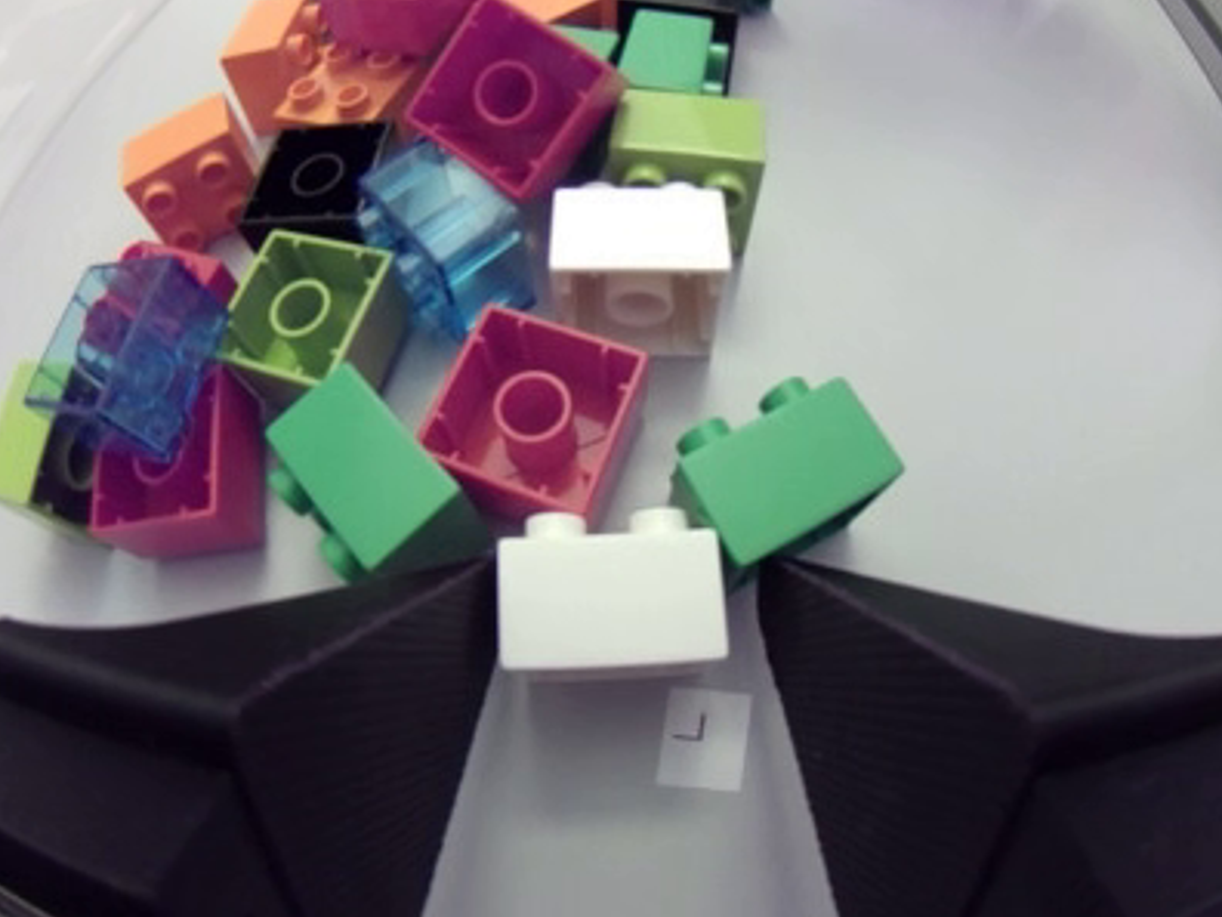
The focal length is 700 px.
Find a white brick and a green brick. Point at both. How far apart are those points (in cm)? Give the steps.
White brick: pixel (609, 591), depth ≈ 9.5 cm
Green brick: pixel (785, 470), depth ≈ 10.3 cm
Offset in the image plane ≈ 3.1 cm
Depth offset = 10.3 − 9.5 = 0.8 cm
Straight-line distance = √(offset in the image plane² + depth offset²) = √(3.1² + 0.8²) = 3.2 cm
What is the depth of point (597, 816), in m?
0.106
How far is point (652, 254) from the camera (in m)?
0.120
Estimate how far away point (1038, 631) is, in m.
0.057
